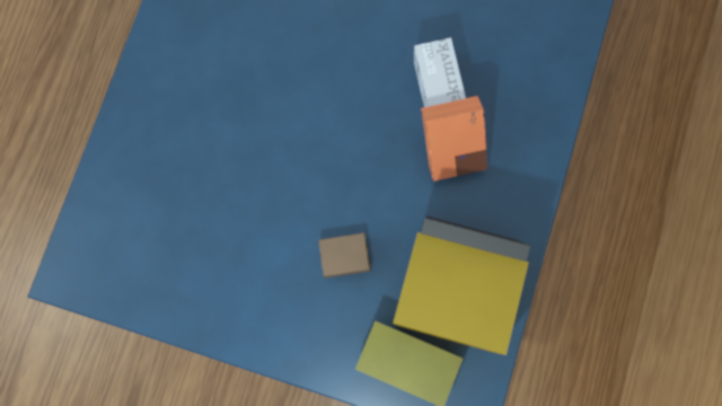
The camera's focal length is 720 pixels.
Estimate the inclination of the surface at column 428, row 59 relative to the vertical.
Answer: approx. 90°
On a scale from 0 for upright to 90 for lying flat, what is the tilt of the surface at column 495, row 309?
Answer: approx. 90°
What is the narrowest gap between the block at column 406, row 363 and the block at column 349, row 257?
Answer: approx. 5.7 centimetres
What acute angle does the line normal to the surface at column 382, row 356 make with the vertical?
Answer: approx. 0°
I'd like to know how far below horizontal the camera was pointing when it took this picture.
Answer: approx. 79°
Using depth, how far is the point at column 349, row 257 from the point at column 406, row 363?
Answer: approx. 13.4 centimetres
